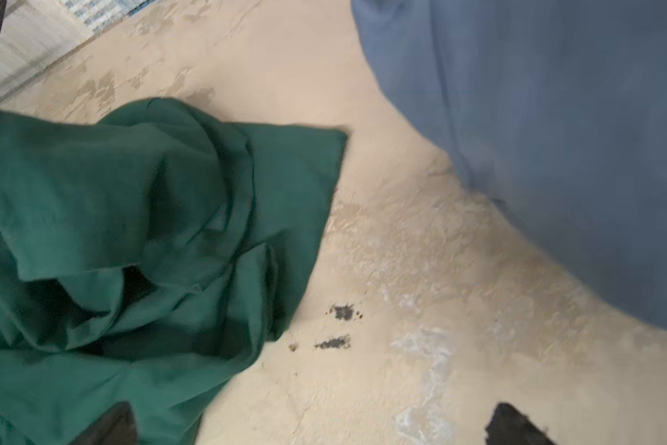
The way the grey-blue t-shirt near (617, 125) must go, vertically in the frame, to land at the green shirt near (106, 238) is down.
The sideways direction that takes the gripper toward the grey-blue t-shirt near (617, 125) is right.
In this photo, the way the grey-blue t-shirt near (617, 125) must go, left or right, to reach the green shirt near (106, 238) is left.
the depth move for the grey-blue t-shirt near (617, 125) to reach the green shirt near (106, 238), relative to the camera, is farther
